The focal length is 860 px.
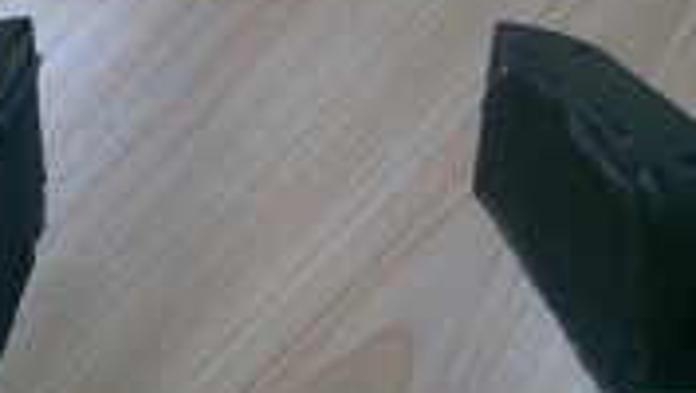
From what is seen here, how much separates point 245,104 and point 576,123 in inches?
3.44

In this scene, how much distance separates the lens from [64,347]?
0.479 ft

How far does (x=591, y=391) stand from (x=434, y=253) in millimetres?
40

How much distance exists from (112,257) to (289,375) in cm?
3.8

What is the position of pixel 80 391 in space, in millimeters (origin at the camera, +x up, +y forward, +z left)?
(-33, 146, 46)

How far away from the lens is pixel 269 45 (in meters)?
0.17

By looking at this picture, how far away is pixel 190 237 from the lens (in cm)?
15.9

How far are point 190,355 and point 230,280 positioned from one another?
1.5cm

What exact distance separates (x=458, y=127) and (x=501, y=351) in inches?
1.79

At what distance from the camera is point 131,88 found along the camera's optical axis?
0.16 metres

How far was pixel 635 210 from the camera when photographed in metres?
0.09

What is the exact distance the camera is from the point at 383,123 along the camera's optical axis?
0.18 metres

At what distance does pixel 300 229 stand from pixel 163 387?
3.9 cm

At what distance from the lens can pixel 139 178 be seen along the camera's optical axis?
15.8 cm

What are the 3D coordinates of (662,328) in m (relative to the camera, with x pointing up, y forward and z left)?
(-0.012, 0.089, -0.029)

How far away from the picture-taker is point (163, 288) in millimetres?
155

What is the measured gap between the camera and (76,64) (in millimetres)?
159

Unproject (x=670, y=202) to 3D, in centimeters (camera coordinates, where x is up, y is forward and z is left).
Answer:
(0.0, 8.3, -2.8)
